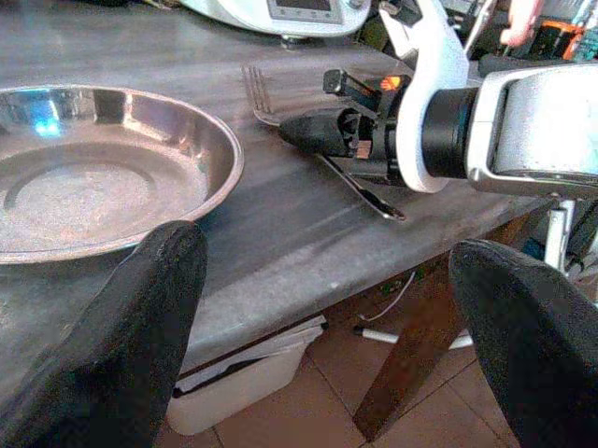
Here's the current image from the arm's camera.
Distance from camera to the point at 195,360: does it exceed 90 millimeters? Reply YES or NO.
YES
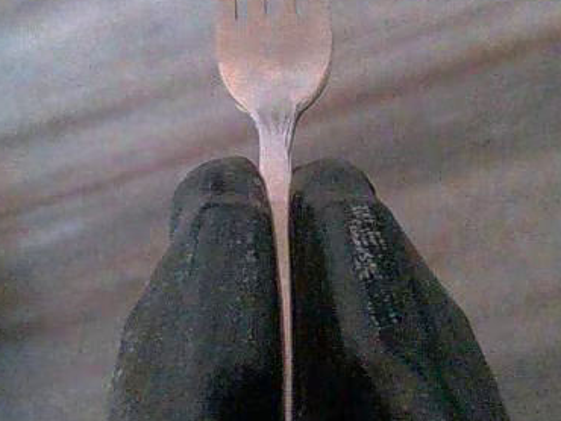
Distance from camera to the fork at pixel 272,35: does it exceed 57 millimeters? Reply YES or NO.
YES
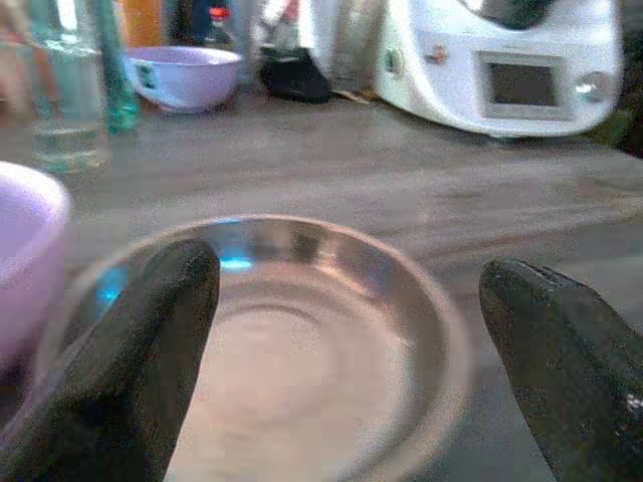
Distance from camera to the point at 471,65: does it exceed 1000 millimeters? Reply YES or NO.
NO
